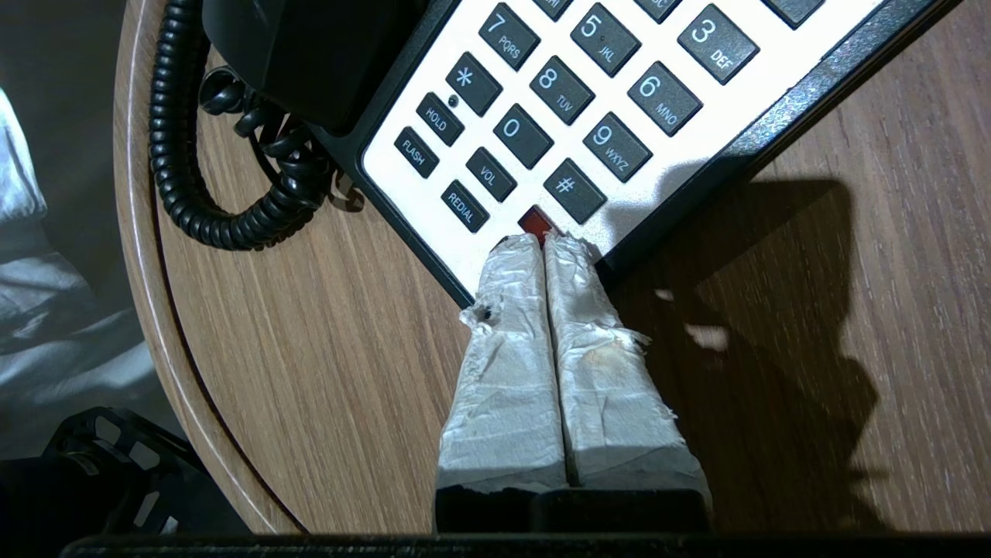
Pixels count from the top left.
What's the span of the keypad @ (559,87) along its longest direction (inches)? ~0.6 in
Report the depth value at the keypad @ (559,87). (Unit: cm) ~12.9 cm
